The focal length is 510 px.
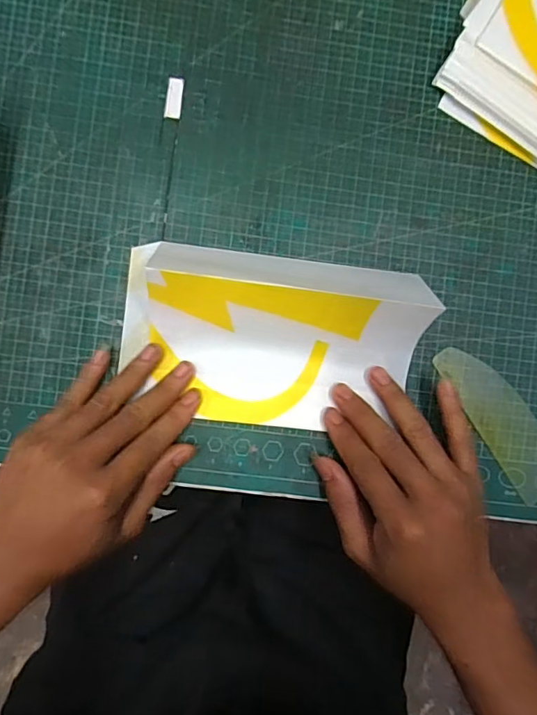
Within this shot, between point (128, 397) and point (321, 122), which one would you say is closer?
point (128, 397)

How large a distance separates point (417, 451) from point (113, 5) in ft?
1.18

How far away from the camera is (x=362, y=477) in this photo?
12.59 inches

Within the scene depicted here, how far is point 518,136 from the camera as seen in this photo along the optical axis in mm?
369

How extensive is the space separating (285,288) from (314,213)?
0.08 m

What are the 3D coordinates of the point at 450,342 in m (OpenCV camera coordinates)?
(0.128, -0.011, 0.362)

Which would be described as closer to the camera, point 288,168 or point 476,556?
point 476,556

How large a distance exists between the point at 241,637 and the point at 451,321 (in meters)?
0.30

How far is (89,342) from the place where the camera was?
1.118 feet

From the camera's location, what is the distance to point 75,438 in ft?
0.98

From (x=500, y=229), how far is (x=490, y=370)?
0.10m

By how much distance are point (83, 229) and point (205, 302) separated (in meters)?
0.11

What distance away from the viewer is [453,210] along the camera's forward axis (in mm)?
364

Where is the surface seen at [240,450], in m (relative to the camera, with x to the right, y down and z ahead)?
(-0.019, 0.063, 0.346)

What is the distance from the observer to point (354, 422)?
13.13 inches

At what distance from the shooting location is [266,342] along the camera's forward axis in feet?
1.14

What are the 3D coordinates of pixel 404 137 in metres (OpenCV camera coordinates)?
(0.096, -0.155, 0.363)

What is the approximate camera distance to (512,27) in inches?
13.93

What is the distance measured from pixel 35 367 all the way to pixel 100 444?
0.265 ft

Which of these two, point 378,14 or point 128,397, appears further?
point 378,14

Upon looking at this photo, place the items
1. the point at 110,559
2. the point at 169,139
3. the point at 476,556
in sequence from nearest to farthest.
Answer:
the point at 476,556
the point at 169,139
the point at 110,559

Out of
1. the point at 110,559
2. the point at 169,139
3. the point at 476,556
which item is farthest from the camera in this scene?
the point at 110,559

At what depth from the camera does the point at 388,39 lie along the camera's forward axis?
36.4 centimetres
